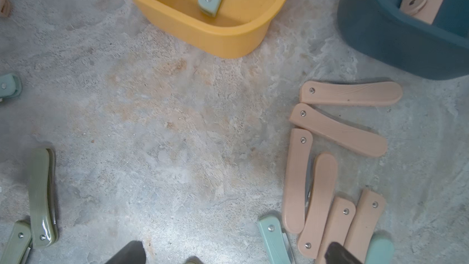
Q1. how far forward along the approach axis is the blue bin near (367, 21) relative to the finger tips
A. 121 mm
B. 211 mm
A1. A

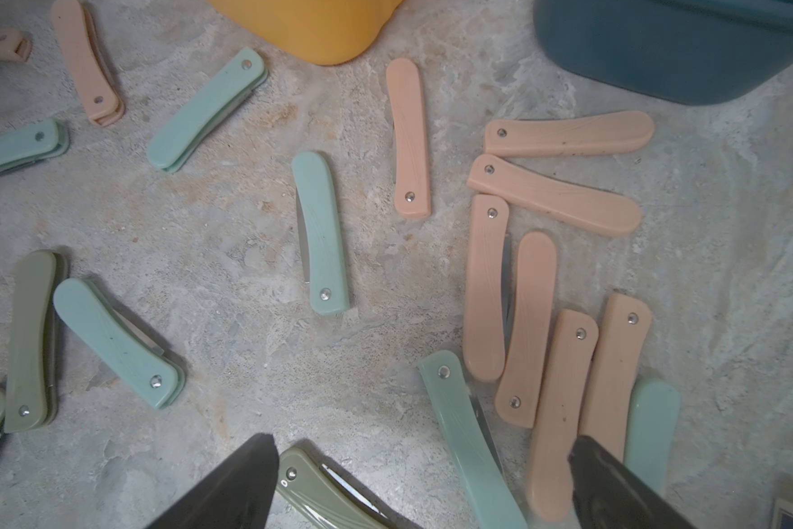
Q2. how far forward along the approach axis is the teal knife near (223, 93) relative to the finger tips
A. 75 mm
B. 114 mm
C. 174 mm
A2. C

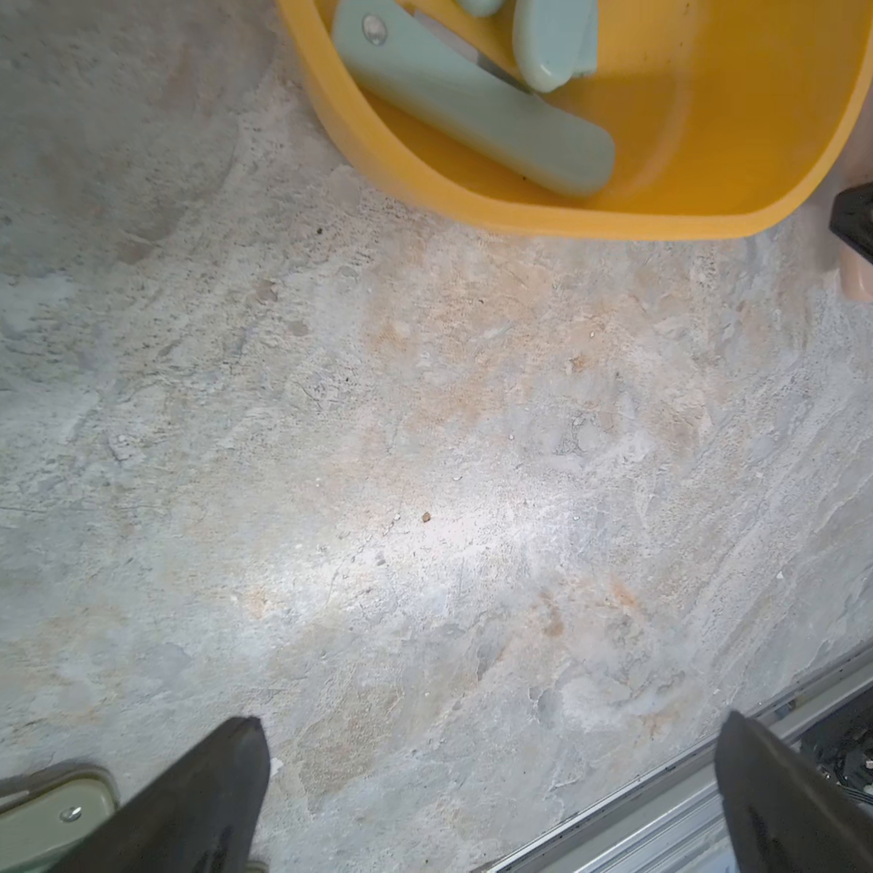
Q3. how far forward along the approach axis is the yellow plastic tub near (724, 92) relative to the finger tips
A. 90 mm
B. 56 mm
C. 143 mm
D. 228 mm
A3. C

